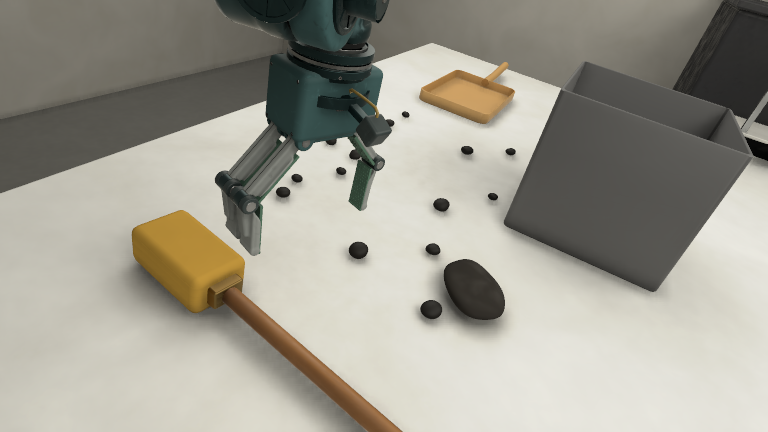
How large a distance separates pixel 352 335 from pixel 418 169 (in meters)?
0.70

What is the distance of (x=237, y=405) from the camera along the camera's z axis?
2.297ft

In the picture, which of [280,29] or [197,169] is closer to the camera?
[280,29]

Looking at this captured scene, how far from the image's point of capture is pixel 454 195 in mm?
1351

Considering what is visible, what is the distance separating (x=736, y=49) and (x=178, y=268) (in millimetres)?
2603

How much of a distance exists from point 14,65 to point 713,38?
3.60 metres

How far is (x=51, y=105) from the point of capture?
271.8cm

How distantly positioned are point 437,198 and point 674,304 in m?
0.63

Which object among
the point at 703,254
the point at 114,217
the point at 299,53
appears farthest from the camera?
the point at 703,254

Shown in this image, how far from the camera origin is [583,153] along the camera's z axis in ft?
3.60

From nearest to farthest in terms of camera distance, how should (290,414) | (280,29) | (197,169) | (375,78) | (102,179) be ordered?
1. (280,29)
2. (375,78)
3. (290,414)
4. (102,179)
5. (197,169)

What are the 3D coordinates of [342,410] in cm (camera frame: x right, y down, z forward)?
(-6.3, 29.6, 73.0)

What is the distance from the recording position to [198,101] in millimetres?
3184

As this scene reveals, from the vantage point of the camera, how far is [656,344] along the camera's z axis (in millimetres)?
1011

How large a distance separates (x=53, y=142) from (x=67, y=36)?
644 mm

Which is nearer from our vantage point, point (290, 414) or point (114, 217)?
point (290, 414)

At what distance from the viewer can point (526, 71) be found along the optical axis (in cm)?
346.6

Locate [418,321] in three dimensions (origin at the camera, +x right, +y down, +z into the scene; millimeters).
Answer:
(66, 202, 918)

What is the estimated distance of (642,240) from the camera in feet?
3.67

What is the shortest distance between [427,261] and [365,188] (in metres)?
0.47

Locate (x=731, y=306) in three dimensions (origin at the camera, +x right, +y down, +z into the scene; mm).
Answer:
(863, 225, 1189)

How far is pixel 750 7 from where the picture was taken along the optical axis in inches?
84.07

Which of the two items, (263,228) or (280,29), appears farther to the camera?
(263,228)
